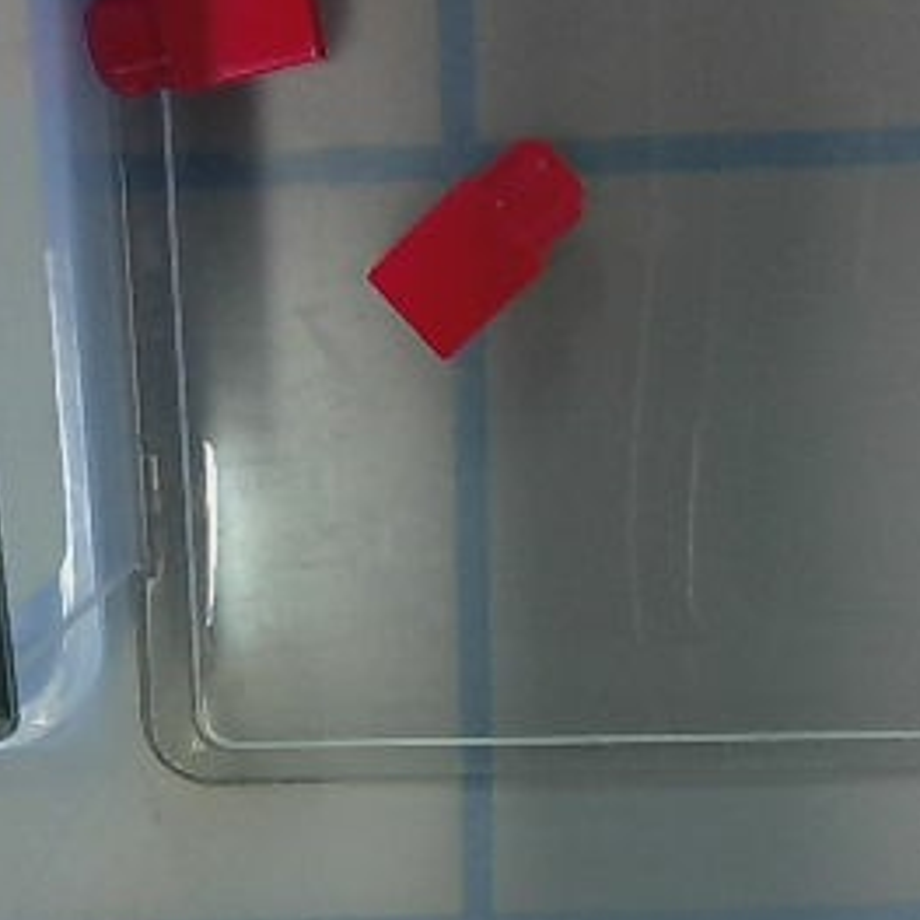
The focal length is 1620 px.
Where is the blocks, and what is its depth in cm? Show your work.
Pixel: (480, 243)
Endpoints: (405, 319), (568, 165)
Size in pixels = √((568 − 405)² + (319 − 165)²) = 224 px
Actual size ≈ 5.8 cm
Distance = focal length × actual size / size in pixels = 1620 × 5.8 / 224 = 41.9 cm
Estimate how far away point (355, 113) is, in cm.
43.9
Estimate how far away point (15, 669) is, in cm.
32.1
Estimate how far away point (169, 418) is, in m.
0.464
